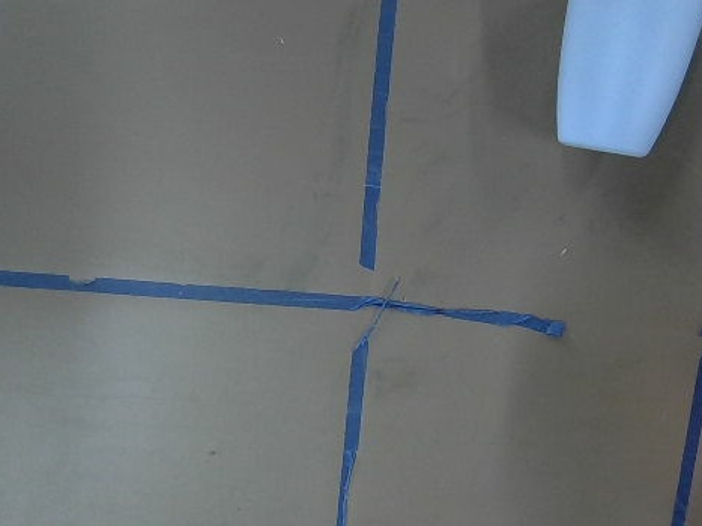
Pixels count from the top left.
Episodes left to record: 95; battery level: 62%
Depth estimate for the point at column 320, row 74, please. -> 44.1 centimetres
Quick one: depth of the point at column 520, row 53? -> 44.5 centimetres
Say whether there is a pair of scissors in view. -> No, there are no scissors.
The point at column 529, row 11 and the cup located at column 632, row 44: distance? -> 8.3 centimetres
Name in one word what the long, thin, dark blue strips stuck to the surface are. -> Tape
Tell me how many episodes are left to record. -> 95 episodes
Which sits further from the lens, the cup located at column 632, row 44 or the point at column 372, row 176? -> the point at column 372, row 176
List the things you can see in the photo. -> Blue tape strips, a pale blue tapered object, a grey surface
